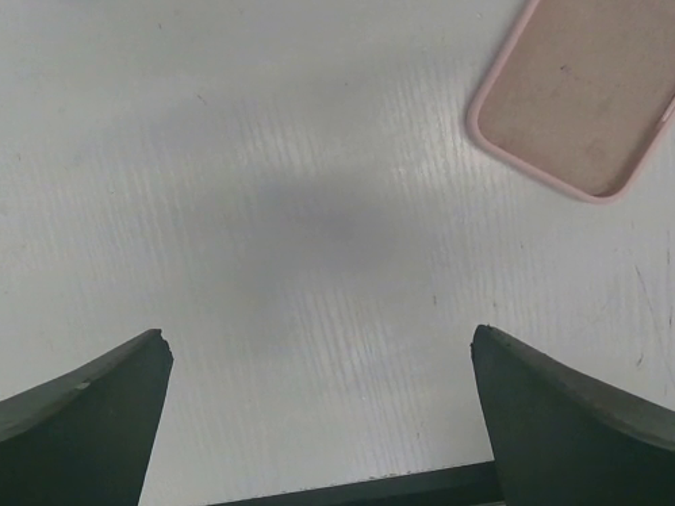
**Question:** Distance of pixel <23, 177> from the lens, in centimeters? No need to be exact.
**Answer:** That's 24 cm.

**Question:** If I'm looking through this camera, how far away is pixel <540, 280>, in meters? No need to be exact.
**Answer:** 0.24 m from the camera.

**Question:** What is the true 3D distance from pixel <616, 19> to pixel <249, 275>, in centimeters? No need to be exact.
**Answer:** approx 19 cm

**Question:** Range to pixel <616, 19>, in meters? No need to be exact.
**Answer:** Somewhere near 0.22 m.

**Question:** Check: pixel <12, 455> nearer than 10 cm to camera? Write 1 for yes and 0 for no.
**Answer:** 1

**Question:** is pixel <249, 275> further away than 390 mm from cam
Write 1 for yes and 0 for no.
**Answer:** 0

